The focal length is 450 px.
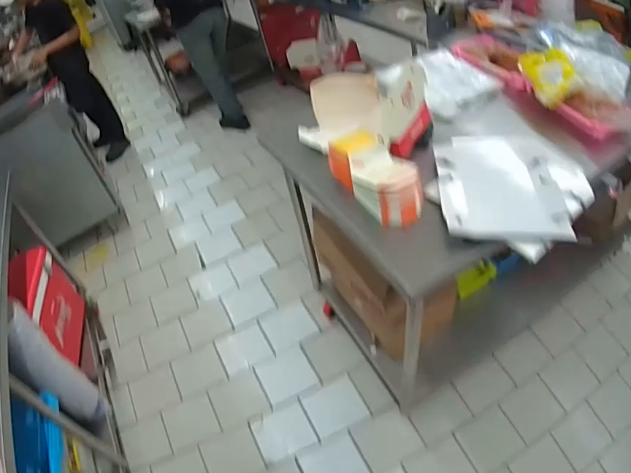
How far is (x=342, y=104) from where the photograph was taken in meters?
1.098

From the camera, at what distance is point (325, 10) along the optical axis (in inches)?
79.92

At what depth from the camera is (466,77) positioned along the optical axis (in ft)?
3.993

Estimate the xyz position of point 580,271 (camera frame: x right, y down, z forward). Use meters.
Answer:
(1.066, 0.101, 1.563)

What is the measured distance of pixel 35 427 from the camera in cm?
102.1

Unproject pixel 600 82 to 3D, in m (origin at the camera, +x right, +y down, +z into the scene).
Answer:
(0.806, -0.441, 1.010)

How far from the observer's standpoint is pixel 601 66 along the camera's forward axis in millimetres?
1048

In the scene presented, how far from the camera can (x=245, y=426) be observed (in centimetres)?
145.4

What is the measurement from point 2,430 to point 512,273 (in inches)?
63.22

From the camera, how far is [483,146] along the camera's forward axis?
1020mm

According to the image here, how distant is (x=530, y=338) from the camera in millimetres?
1461

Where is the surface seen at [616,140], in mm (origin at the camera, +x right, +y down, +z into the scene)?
(822, -276, 990)

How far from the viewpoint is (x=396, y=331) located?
136.2 centimetres
